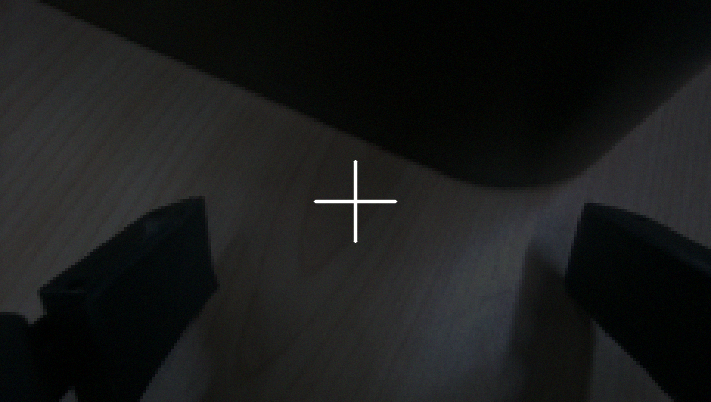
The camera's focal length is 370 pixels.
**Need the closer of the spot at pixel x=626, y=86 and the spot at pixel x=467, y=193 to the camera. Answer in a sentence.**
The closer one is the spot at pixel x=626, y=86.

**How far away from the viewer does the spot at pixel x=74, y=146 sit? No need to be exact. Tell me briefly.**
11 centimeters, roughly.

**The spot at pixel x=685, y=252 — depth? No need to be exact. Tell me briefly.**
6 centimeters.

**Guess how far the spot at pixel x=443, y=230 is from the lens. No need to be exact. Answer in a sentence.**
The spot at pixel x=443, y=230 sits about 10 centimeters away.

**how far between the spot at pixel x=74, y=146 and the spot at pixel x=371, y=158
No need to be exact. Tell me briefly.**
Around 9 centimeters, point to point.

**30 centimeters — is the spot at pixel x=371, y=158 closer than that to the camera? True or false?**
true

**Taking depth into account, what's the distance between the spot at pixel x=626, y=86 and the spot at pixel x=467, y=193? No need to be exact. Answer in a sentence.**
The distance is about 5 centimeters.

